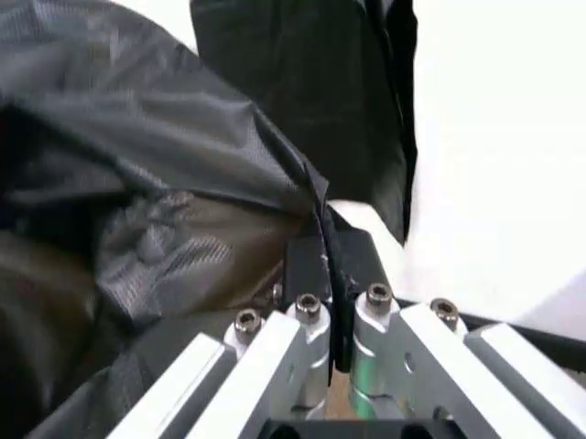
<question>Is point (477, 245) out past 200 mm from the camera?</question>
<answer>Yes.</answer>
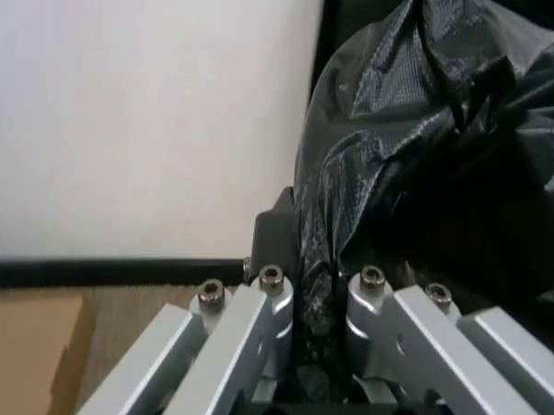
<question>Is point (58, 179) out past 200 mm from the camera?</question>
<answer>Yes.</answer>
